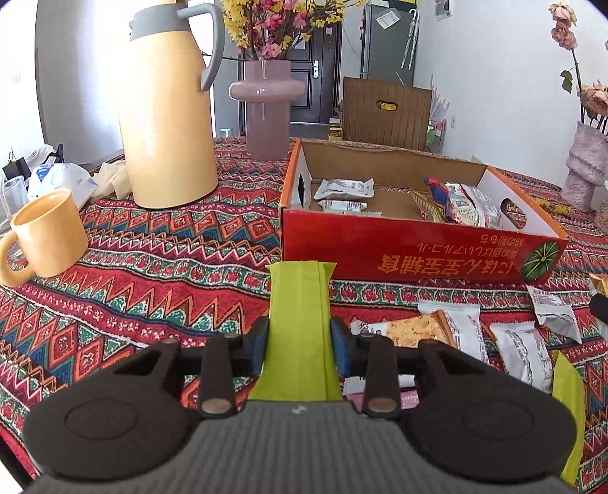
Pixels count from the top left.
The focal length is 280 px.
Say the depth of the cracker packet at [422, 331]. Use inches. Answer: about 7.2 inches
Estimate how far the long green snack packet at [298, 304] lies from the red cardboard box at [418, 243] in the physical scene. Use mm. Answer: about 136 millimeters
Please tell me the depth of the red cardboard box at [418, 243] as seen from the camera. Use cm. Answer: about 22.9 centimeters
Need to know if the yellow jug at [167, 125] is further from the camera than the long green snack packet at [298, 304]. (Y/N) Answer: Y
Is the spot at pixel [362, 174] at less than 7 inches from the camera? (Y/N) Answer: N
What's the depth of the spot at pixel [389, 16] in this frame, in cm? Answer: about 205.6 centimeters
